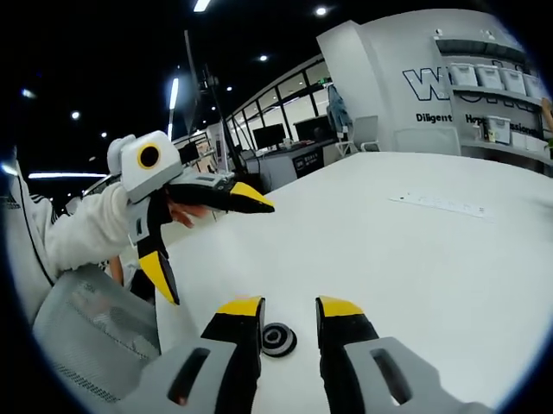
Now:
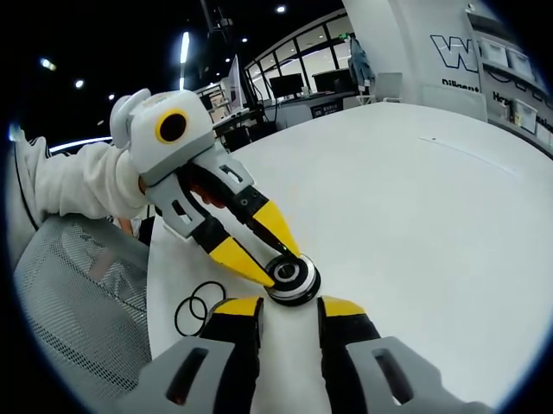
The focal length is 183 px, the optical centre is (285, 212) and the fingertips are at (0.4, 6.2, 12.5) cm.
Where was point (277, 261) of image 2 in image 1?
[265, 330]
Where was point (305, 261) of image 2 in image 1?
[285, 327]
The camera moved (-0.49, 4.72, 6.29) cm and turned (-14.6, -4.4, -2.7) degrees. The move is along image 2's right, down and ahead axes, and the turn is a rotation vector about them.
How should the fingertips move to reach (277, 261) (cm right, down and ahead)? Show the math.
Match in image 1: (265, 330)
Lens distortion: too large to triangulate
Depth by eye ~ 13.7 cm
Right of the camera = (x - centre x) * depth / focal length = (277 - 285) * 13.7 / 183 = -0.6 cm
Down from the camera = (y - centre y) * depth / focal length = (261 - 212) * 13.7 / 183 = 3.7 cm
Offset = (right, down, depth) - fingertips = (-0.6, 3.7, 13.7) - (0.4, 6.2, 12.5) = (-1.0, -2.5, 1.2) cm
If I closed now, would that point be between the fingertips? no
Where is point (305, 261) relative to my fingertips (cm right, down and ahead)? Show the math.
Match in image 1: (285, 327)
Lens distortion: too large to triangulate
Depth by eye ~ 13.1 cm
Right of the camera ~ 1.5 cm
Down from the camera ~ 3.7 cm
Offset = (right, down, depth) - fingertips = (1.5, 3.7, 13.1) - (0.4, 6.2, 12.5) = (1.1, -2.5, 0.6) cm
If I closed now, would that point be between the fingertips? no
